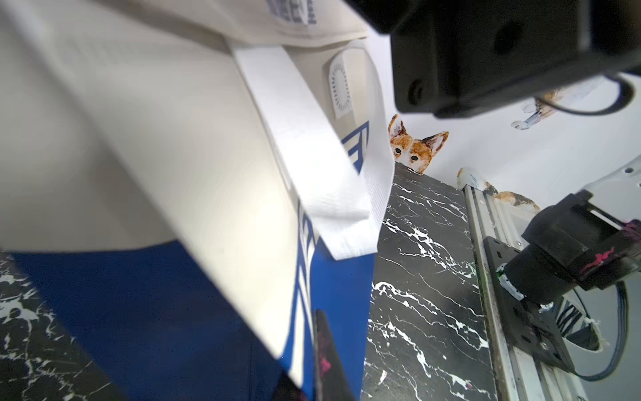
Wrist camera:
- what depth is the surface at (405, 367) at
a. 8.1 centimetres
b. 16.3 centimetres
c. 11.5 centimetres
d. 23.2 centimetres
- d. 23.2 centimetres
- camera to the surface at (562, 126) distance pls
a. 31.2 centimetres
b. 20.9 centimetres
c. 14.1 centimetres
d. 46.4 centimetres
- d. 46.4 centimetres
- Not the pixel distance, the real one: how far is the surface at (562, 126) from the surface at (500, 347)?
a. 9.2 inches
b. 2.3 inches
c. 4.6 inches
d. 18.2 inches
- d. 18.2 inches
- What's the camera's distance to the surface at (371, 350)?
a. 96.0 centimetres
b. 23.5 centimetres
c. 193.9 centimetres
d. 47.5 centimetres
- b. 23.5 centimetres
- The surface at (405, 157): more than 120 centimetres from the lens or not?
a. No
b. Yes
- a. No
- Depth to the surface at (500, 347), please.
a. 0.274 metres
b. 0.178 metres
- a. 0.274 metres
